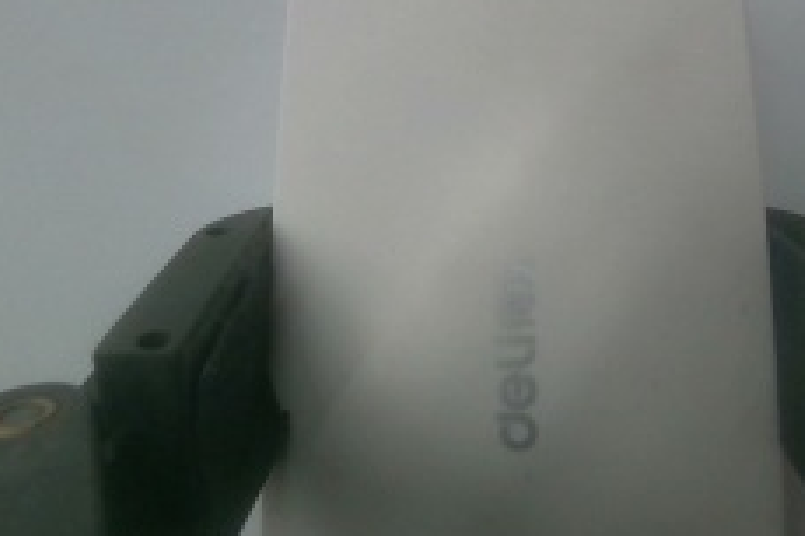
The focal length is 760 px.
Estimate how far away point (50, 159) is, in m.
0.13
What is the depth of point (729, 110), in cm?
9.4
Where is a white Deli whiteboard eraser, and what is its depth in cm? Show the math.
Location: (526, 485)
Opposite edges: (278, 259), (764, 259)
Size in the image = 764 - 278 = 486 px
Physical size ≈ 5.9 cm
Depth = focal length · physical size / size in the image = 760 · 5.9 / 486 = 9.2 cm
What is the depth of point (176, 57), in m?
0.13
